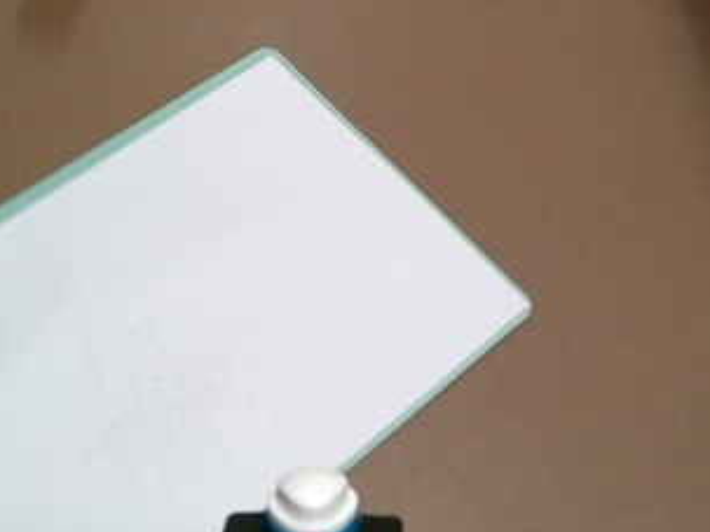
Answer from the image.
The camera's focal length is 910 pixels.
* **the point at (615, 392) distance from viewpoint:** 45 centimeters
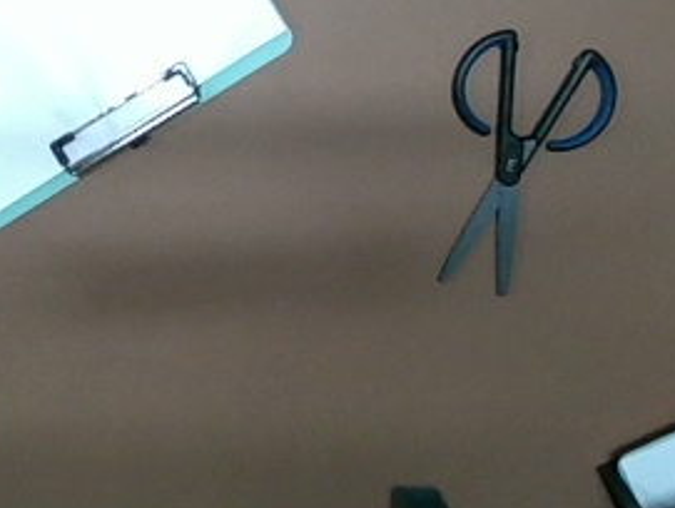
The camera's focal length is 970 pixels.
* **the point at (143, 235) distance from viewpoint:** 59 centimeters
